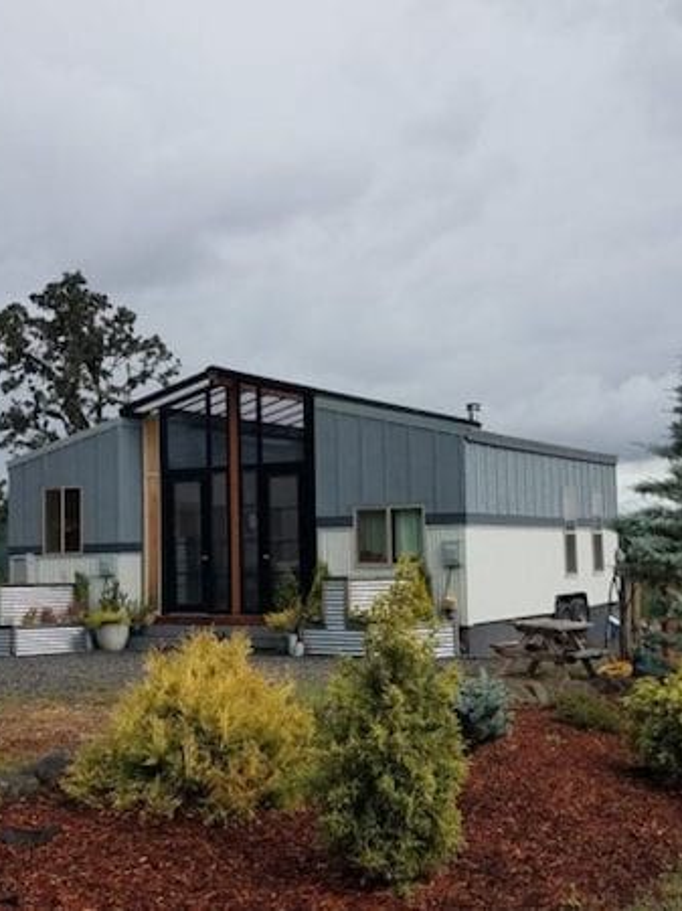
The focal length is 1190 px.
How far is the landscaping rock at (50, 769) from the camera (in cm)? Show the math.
Endpoints: (33, 779), (70, 755)
Physical size: about 23.8 cm
Size in pixels = sqrt((70 - 33)^2 + (779 - 755)^2) = 44 px
Distance = focal length * physical size / size in pixels = 1190 * 23.8 / 44 = 643.7 cm
